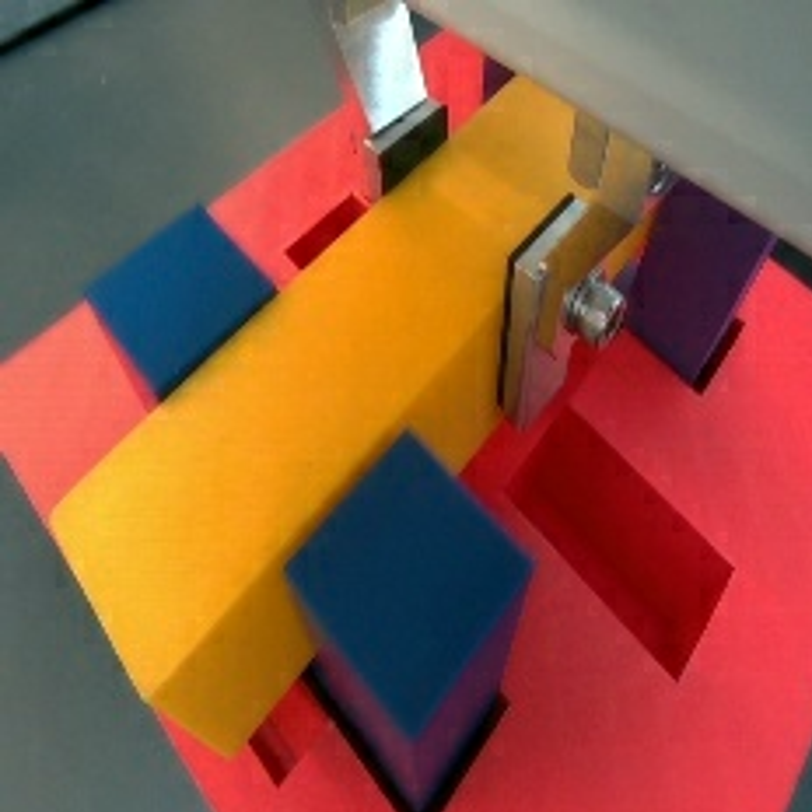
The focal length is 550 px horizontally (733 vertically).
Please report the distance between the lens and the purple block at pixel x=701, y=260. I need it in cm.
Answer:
16.0 cm
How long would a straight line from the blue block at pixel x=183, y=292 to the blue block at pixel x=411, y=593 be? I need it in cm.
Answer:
6.9 cm
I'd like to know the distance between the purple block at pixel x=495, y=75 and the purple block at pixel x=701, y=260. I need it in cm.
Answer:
8.1 cm
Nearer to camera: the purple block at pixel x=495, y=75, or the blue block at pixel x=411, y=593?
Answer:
the blue block
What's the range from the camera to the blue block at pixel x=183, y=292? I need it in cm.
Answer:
11.4 cm
